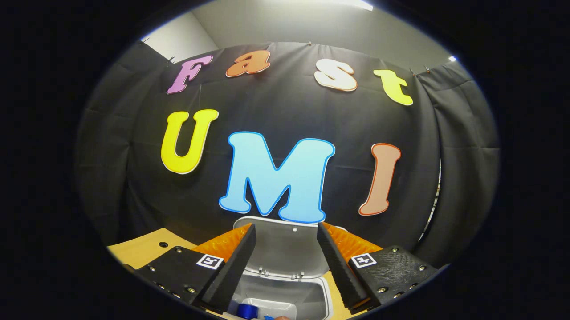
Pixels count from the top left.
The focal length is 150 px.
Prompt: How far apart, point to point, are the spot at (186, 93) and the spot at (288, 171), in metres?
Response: 0.652 m

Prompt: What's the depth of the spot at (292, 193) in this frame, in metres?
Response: 0.403 m

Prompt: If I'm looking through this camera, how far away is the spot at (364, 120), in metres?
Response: 0.422 m

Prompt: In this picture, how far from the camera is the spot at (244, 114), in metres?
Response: 0.446 m

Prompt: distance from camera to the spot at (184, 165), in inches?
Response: 17.3 in

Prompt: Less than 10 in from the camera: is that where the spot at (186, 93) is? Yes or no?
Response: no

